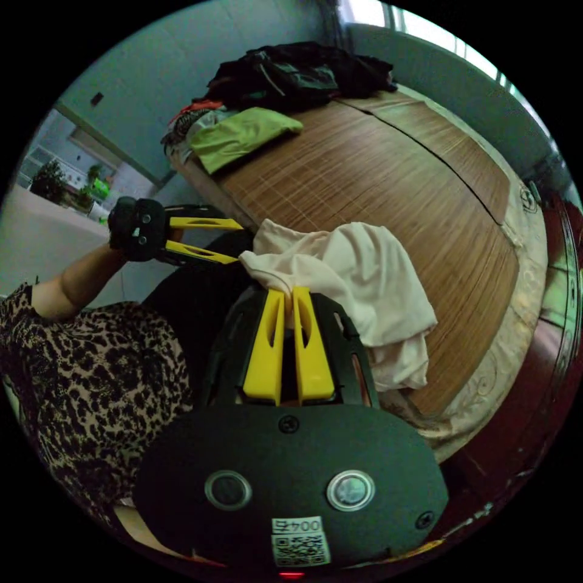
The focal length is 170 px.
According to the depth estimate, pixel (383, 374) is 30.9 cm from the camera.
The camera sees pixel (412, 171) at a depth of 38.9 cm.
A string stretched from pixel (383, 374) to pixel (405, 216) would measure 41.0 cm.
